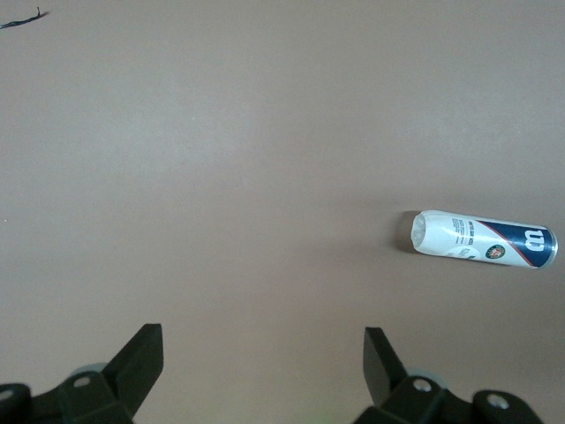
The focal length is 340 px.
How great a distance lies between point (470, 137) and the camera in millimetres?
595

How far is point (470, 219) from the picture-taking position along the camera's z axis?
1.848 ft

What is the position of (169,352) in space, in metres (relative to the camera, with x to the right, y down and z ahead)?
(-0.222, 0.260, 0.650)

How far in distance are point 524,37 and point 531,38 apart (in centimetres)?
1.1

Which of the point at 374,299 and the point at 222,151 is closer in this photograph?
the point at 222,151

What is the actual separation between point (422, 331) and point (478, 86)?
0.453 m

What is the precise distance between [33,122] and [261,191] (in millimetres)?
409

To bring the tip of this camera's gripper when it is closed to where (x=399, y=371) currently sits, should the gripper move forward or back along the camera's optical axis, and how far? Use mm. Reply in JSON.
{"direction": "back", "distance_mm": 48}

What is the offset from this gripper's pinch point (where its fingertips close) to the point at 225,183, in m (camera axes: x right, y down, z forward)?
(-0.095, -0.119, 0.438)

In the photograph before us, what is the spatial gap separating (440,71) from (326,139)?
0.735 feet

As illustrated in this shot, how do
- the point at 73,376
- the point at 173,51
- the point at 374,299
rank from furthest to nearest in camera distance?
the point at 374,299 → the point at 173,51 → the point at 73,376

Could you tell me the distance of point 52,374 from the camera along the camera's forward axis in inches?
25.75

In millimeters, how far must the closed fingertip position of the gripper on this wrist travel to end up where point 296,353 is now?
530

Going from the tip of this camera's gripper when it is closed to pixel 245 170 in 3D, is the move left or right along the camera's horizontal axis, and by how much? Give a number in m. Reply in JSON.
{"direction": "left", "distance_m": 0.059}

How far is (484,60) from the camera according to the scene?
57.5 cm

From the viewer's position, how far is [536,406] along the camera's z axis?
67.6 centimetres

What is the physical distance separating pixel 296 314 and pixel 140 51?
21.02 inches

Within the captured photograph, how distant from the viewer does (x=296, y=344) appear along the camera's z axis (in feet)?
2.133

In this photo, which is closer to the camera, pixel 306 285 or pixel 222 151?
pixel 222 151

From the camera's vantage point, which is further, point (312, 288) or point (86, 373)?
point (312, 288)

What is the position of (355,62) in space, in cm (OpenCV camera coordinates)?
(11.8, -25.8, 57.3)

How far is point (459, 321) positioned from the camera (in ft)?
2.124

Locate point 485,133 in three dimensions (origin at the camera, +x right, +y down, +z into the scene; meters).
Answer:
(0.351, -0.143, 0.594)

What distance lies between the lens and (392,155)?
598mm

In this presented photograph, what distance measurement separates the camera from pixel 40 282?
0.626m

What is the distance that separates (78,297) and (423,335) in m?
0.654

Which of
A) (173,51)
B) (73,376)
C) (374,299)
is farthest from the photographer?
(374,299)
